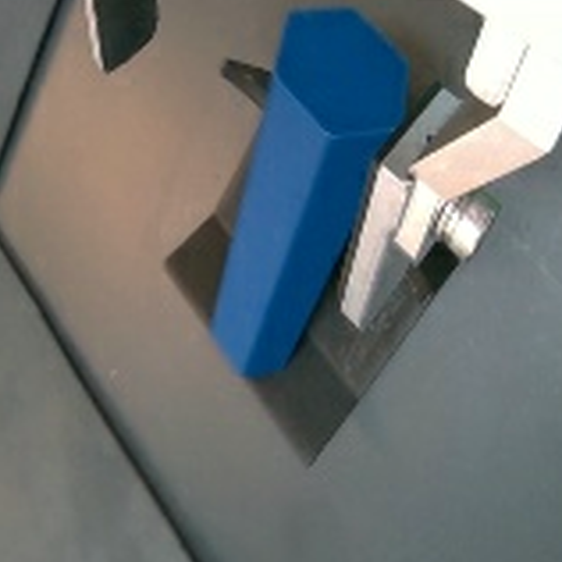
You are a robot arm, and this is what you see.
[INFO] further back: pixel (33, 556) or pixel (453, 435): pixel (33, 556)
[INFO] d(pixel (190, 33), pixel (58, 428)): 23 centimeters
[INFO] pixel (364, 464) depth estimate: 33 centimeters
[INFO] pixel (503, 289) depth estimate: 29 centimeters
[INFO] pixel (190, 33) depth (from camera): 34 centimeters
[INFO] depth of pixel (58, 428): 39 centimeters
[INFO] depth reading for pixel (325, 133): 18 centimeters
